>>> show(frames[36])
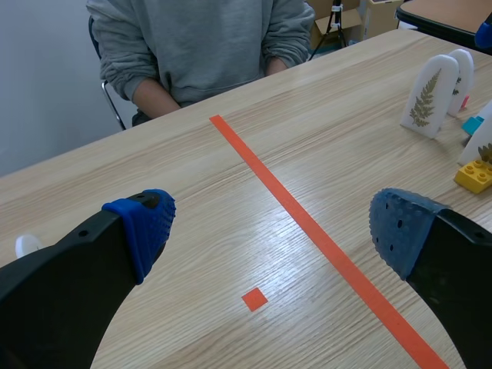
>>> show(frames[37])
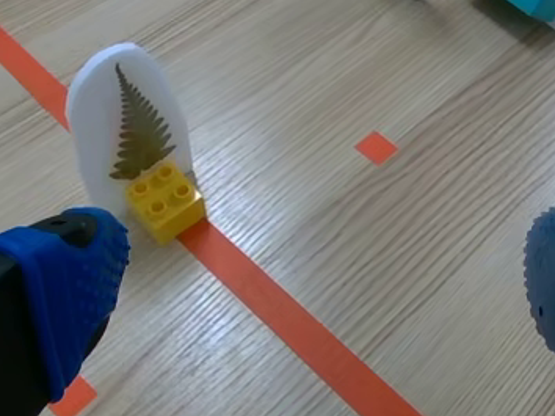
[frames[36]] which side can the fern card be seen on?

right

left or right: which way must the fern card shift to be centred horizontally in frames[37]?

right

